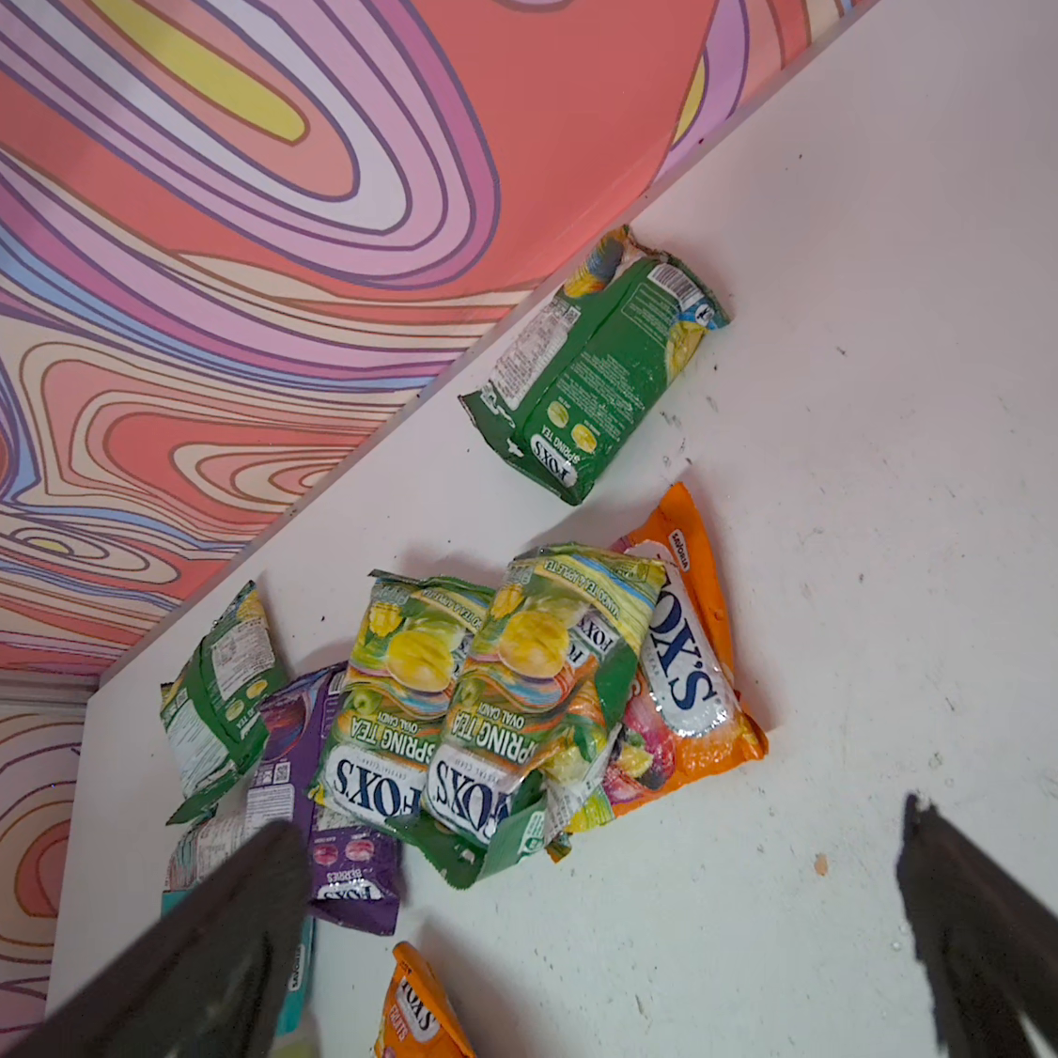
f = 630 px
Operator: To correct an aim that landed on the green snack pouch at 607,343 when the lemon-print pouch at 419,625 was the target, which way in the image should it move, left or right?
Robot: left
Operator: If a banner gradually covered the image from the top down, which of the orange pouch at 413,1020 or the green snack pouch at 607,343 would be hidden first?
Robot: the green snack pouch
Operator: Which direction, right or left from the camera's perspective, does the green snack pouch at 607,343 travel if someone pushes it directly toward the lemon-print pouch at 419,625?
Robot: left
